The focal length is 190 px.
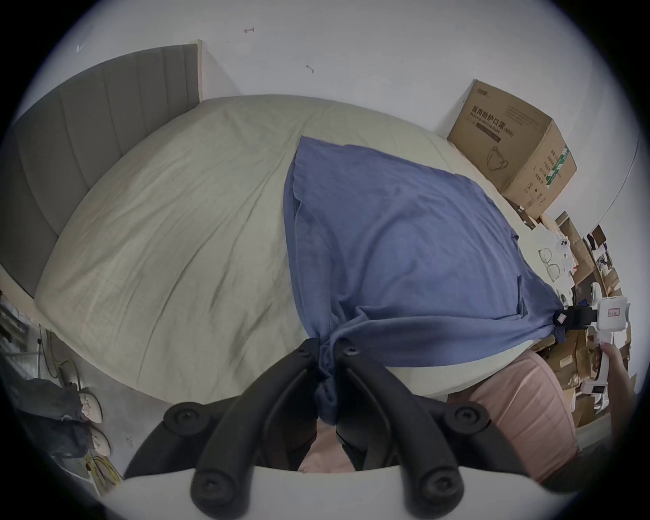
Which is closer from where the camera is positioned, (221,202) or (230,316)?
(230,316)

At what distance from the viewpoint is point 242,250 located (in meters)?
0.20

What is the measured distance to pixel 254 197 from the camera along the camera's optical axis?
0.25 metres

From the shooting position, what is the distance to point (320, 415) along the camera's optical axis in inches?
3.33

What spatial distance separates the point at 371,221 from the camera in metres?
0.25

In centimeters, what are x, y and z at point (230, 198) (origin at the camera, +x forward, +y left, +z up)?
(24.2, 13.4, 8.8)

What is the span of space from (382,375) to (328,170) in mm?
317

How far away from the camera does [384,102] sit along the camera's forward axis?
0.80 metres

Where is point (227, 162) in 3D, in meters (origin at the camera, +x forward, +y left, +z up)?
(0.291, 0.178, 0.179)

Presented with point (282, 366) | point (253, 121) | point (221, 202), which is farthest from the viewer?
point (253, 121)

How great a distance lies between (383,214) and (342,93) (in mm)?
975

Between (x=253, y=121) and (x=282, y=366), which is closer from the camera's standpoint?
(x=282, y=366)

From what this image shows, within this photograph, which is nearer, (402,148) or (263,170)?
(263,170)

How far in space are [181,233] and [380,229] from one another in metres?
0.26

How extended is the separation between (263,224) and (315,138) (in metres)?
0.29

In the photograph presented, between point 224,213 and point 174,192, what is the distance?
0.12m

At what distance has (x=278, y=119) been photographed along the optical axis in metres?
0.45

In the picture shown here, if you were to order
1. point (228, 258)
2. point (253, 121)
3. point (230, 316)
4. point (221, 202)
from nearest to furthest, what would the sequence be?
point (230, 316) < point (228, 258) < point (221, 202) < point (253, 121)

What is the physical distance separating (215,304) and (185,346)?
2.07 inches

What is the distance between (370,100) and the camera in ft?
2.63

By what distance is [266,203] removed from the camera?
0.25m

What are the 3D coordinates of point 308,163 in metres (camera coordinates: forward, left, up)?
(0.311, 0.030, 0.173)

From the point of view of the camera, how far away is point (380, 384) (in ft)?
0.21
